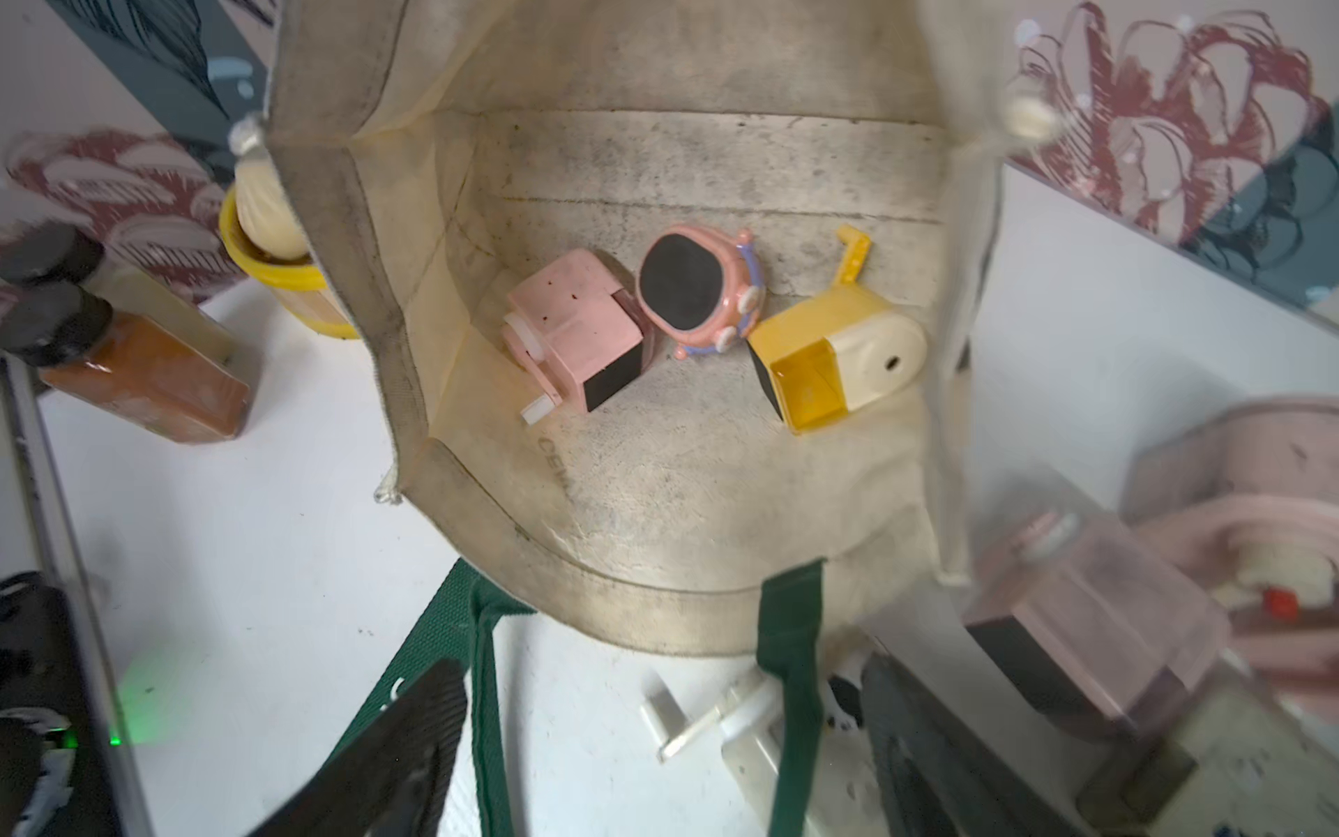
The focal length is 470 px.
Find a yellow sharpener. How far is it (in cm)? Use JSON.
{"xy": [839, 350], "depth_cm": 25.4}
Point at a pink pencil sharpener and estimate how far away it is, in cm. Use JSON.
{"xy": [579, 335], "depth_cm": 27.6}
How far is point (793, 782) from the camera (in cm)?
18.4
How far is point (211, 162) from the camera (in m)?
0.376
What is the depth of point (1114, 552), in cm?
21.7
